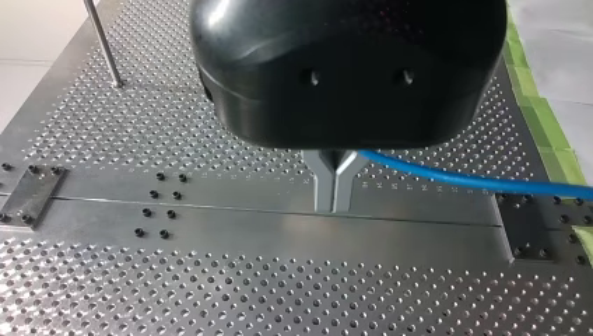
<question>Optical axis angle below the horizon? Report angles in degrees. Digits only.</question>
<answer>48</answer>
